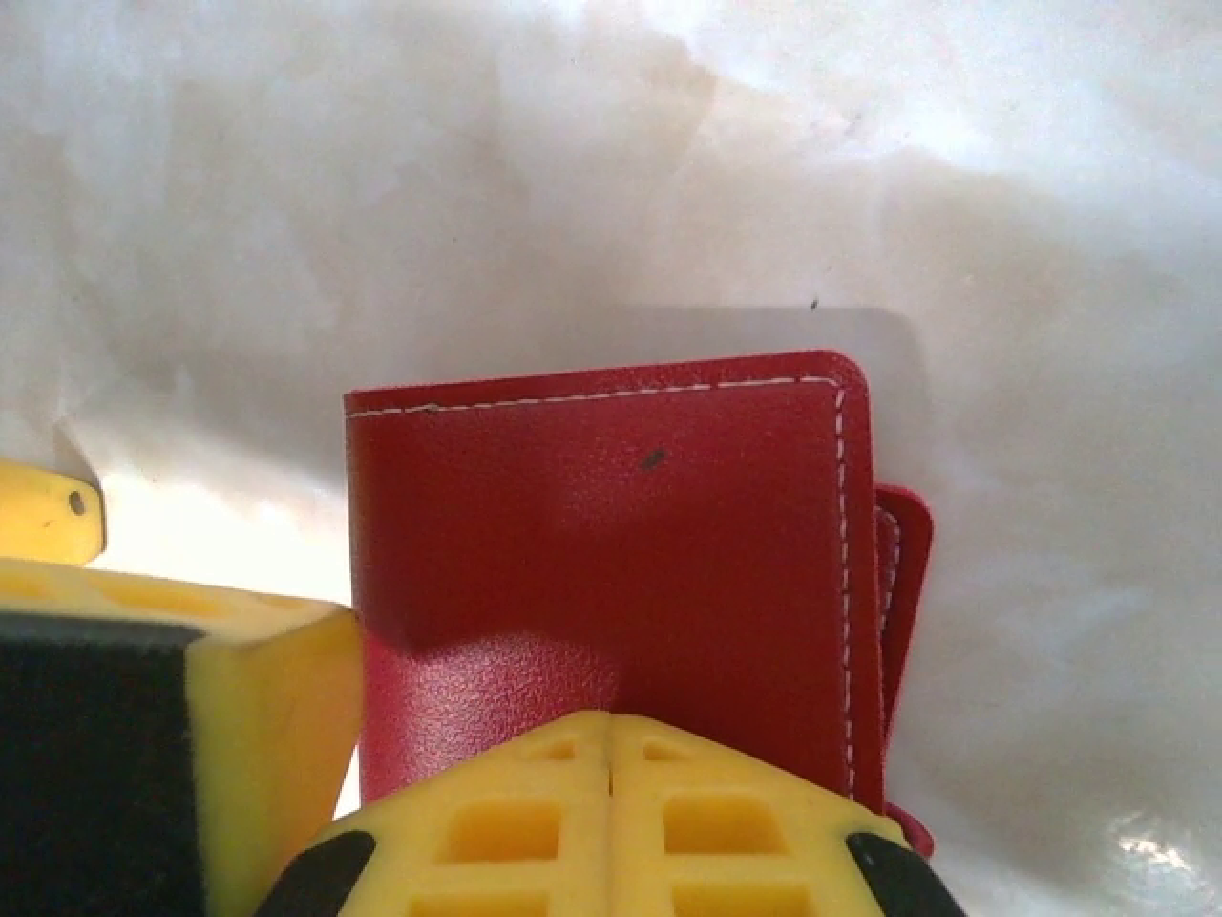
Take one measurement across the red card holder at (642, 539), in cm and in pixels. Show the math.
Physical span: about 6.6 cm
Opposite edges: (356, 601), (875, 580)
Span in pixels = sqrt((875 - 356)^2 + (601 - 580)^2) = 519 px
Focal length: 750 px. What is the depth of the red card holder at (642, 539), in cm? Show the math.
Depth = focal length * physical span / span in pixels = 750 * 6.6 / 519 = 9.5 cm
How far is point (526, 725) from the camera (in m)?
0.096
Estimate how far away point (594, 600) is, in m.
0.092
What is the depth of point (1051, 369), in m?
0.084
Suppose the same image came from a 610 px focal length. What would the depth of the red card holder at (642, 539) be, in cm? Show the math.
Depth = focal length * physical span / span in pixels = 610 * 6.6 / 519 = 7.8 cm
